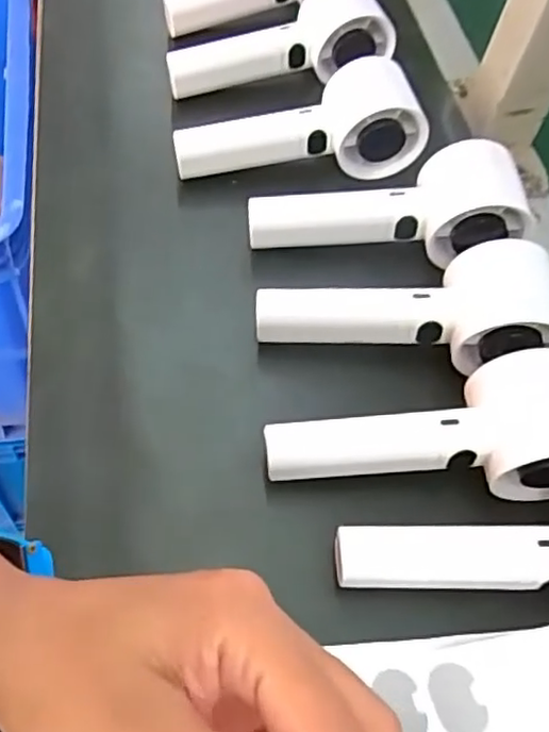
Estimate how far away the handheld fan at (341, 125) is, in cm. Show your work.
Edges: (180, 179), (411, 88)
True size ≈ 16.2 cm
Size in pixels = √((411 - 180)² + (179 - 88)²) = 248 px
Focal length ≈ 690 px
Distance from the camera = focal length × true size / size in pixels = 690 × 16.2 / 248 = 45.1 cm
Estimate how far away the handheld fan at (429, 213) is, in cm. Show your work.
Edges: (252, 249), (520, 175)
True size ≈ 16.4 cm
Size in pixels = √((520 - 252)² + (249 - 175)²) = 278 px
Distance from the camera = focal length × true size / size in pixels = 690 × 16.4 / 278 = 40.7 cm
